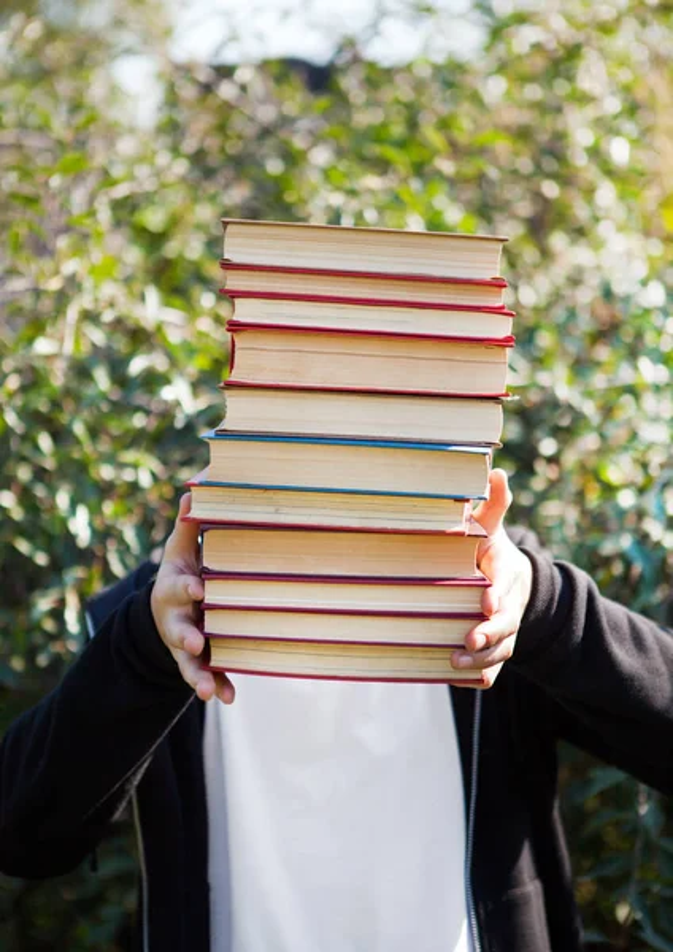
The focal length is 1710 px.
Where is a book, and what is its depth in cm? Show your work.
Location: (346, 465)
Opposite edges: (210, 456), (486, 472)
Size in the image = sqrt((486 - 210)^2 + (472 - 456)^2) = 276 px
Actual size ≈ 20.0 cm
Distance = focal length * actual size / size in the image = 1710 * 20.0 / 276 = 123.9 cm
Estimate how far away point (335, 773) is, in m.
1.485
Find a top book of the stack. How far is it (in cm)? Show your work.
Location: (362, 248)
Opposite edges: (226, 241), (499, 257)
Size in the image = sqrt((499 - 226)^2 + (257 - 241)^2) = 273 px
Actual size ≈ 19.8 cm
Distance = focal length * actual size / size in the image = 1710 * 19.8 / 273 = 124.0 cm
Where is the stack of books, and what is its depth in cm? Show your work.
Location: (353, 451)
Opposite edges: (327, 676), (378, 229)
Size in the image = sqrt((378 - 327)^2 + (676 - 229)^2) = 450 px
Actual size ≈ 32.6 cm
Distance = focal length * actual size / size in the image = 1710 * 32.6 / 450 = 123.9 cm
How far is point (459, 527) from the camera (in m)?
1.236
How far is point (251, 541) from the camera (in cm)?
124.2
